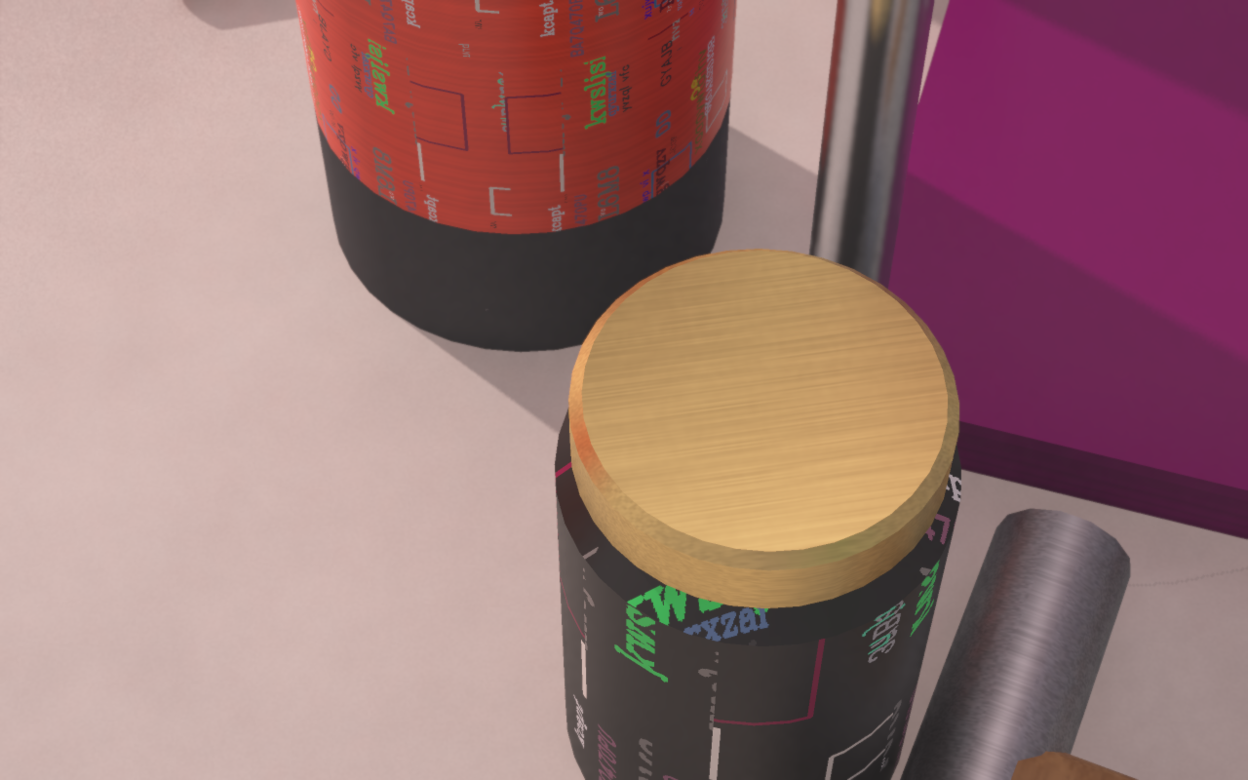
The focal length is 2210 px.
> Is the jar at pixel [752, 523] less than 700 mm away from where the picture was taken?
Yes
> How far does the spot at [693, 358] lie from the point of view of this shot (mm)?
About 336 mm
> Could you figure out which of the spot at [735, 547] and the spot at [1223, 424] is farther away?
The spot at [1223, 424]
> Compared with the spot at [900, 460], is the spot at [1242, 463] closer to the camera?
No
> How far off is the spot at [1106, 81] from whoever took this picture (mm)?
About 493 mm
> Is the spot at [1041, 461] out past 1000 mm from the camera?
No
